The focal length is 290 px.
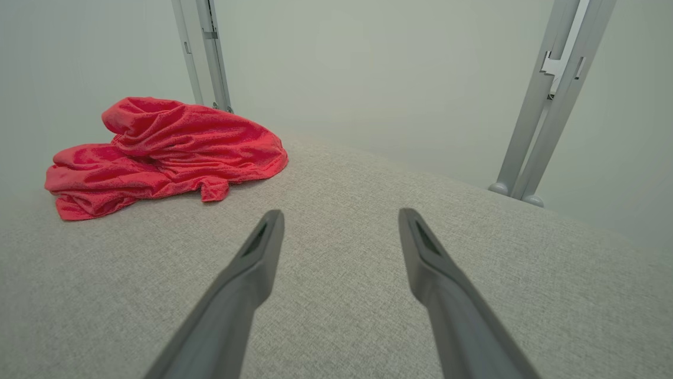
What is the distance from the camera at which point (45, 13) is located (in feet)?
2.213

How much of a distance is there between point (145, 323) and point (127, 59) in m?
0.951

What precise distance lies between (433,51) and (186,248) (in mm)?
606

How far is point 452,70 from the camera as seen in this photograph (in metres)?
0.611

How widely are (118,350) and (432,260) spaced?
0.218 m

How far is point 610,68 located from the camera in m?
0.455

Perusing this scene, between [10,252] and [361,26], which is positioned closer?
[10,252]

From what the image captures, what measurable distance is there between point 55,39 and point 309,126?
0.703 meters

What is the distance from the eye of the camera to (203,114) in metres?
0.325

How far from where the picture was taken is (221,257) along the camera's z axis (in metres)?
0.247

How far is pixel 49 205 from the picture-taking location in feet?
1.083

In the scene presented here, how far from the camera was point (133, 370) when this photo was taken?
0.173 metres

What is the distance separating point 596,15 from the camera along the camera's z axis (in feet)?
1.450

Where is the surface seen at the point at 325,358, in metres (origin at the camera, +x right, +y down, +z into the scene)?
(-0.007, 0.103, 0.175)

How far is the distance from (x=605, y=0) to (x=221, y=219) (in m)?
0.629

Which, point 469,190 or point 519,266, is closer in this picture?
point 519,266

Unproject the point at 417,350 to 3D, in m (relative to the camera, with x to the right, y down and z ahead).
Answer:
(0.050, 0.100, 0.177)

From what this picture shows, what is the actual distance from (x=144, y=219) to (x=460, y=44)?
2.033ft

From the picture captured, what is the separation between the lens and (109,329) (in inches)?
7.75

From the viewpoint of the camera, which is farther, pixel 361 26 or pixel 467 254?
pixel 361 26

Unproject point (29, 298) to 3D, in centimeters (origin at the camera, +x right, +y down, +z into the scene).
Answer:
(-25.5, 9.0, 22.3)

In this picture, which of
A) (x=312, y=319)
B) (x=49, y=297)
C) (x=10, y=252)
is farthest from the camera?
(x=10, y=252)

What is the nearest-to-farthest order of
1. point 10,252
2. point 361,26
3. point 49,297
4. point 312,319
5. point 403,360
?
1. point 403,360
2. point 312,319
3. point 49,297
4. point 10,252
5. point 361,26
